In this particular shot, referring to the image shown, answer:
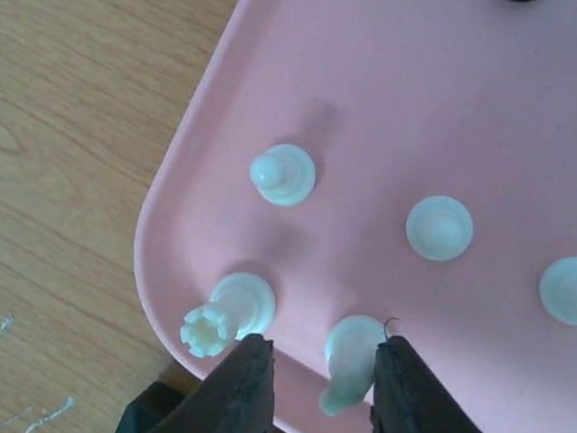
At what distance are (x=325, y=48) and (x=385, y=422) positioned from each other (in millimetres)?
89

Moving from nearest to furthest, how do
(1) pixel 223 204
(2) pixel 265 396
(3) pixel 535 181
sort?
(2) pixel 265 396, (3) pixel 535 181, (1) pixel 223 204

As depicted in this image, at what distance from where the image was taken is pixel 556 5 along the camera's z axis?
0.105 m

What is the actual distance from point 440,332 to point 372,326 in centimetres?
1.7

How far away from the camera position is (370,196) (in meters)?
0.119

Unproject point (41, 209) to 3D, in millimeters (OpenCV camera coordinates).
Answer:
(-75, -2, 148)

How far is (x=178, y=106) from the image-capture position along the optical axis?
135mm

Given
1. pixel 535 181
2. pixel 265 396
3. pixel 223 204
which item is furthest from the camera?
pixel 223 204

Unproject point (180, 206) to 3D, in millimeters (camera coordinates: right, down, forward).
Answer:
(-29, -3, 130)

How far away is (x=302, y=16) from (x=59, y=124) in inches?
3.16

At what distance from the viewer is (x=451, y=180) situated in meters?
0.114

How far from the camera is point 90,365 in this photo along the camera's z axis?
0.147m

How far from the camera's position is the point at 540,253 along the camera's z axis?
0.109 m

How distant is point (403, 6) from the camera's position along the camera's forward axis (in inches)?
4.51

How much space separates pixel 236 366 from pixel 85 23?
0.117m

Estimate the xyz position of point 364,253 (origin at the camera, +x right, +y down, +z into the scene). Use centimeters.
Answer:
(2.0, 0.9, 12.0)

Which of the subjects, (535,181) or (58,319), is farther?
(58,319)

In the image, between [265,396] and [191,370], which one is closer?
[265,396]

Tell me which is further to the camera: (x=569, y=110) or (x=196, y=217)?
(x=196, y=217)

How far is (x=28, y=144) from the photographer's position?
14.8 cm

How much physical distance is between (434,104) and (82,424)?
13.8 centimetres

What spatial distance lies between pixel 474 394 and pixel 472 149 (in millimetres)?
61

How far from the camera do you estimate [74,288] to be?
147 mm
